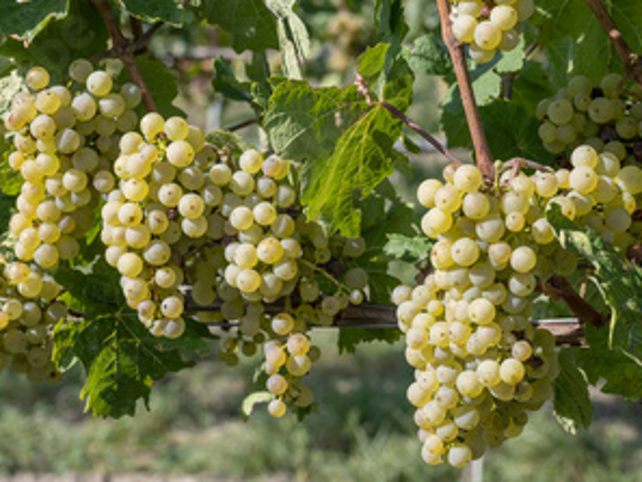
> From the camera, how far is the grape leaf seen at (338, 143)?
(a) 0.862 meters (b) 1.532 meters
a
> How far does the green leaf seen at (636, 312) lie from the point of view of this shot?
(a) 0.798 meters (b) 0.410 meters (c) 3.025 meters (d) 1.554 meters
a
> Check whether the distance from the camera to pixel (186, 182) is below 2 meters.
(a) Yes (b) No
a
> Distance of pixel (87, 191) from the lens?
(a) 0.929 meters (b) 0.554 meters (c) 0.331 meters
a
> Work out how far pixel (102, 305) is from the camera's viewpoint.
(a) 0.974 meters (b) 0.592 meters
a
